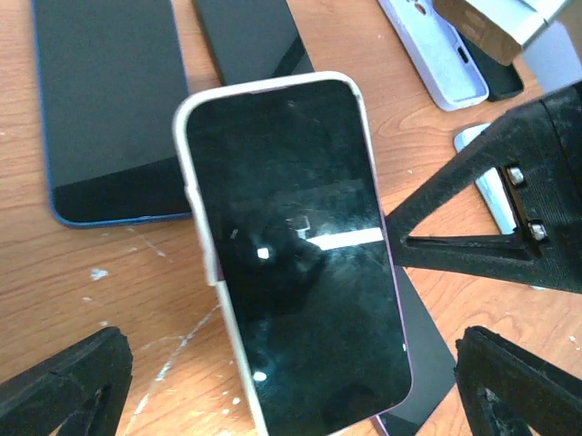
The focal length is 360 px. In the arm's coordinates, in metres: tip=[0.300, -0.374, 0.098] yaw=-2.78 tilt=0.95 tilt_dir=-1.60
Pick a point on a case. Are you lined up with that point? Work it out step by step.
Case: pixel (449, 73)
Going straight down, the gripper lands at: (235, 356)
Error right in the image ≈ 0.210 m
Error up in the image ≈ 0.264 m
Image right, in the arm's axes = (cos(yaw), sin(yaw)) = (cos(-2.78), sin(-2.78)) = (-0.935, -0.354)
Image up, in the arm's axes = (-sin(yaw), cos(yaw)) = (0.354, -0.935)
Move = error right * image right + error up * image up = 0.210 * (-0.935, -0.354) + 0.264 * (0.354, -0.935) = (-0.103, -0.321) m
New position = tip + move = (0.300, -0.374) + (-0.103, -0.321) = (0.197, -0.695) m
Distance to move = sqrt((-0.103)^2 + (-0.321)^2) = 0.337 m
Lined up (within 0.02 m)? 0.337 >= 0.02, so no
